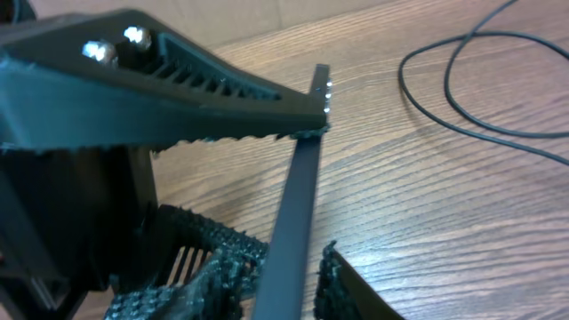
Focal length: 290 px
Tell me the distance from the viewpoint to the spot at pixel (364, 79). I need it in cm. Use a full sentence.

The range from the camera to the spot at pixel (364, 79) is 38.2 cm.

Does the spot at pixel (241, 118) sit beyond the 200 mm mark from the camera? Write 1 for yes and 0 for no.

0

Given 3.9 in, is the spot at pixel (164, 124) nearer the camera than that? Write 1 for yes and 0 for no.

1

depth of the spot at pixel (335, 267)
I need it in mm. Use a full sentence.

The spot at pixel (335, 267) is at a depth of 81 mm.

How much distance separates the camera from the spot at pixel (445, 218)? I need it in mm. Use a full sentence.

The estimated depth of the spot at pixel (445, 218) from the camera is 269 mm.

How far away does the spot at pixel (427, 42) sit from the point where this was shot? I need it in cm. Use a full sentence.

The camera is separated from the spot at pixel (427, 42) by 39.9 cm.

